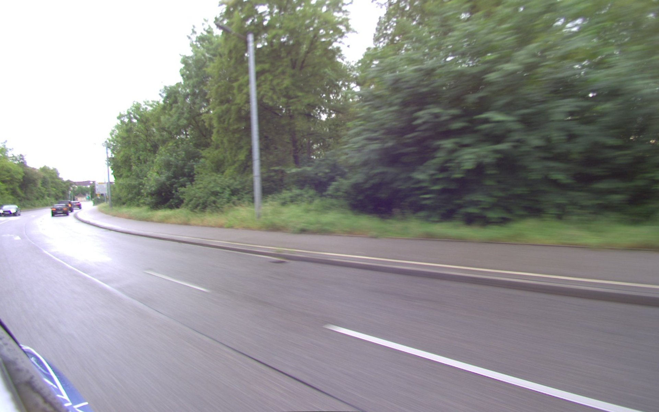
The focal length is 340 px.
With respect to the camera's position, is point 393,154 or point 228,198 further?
point 228,198

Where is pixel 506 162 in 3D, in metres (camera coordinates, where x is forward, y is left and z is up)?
(9.89, -5.24, 1.17)

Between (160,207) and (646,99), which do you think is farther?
(160,207)

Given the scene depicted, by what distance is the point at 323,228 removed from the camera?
1271cm

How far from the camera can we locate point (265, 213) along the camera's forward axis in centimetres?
1563

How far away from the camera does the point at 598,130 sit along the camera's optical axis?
9001mm

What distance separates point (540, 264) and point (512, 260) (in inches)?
23.4

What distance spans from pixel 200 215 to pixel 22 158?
3260 inches

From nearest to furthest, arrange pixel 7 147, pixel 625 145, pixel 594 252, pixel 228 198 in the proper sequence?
1. pixel 594 252
2. pixel 625 145
3. pixel 228 198
4. pixel 7 147

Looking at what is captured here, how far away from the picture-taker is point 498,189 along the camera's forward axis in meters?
9.73

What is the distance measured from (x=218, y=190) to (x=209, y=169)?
4.35m

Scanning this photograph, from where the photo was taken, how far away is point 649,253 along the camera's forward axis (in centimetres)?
661

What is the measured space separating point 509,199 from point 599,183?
229 centimetres

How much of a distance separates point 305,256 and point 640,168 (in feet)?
29.4

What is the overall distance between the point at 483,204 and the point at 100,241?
17416 millimetres

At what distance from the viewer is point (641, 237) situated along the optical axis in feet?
22.2

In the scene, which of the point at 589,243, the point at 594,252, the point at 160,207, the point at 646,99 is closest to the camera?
the point at 594,252

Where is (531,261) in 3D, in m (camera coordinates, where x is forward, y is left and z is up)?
(6.56, -3.97, -1.06)

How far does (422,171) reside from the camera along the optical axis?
425 inches

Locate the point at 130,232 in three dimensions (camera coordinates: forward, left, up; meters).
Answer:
(21.20, 11.99, -1.65)

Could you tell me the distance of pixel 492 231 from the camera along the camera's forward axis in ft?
29.1

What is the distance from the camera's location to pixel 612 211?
9.05 m

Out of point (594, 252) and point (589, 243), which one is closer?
point (594, 252)
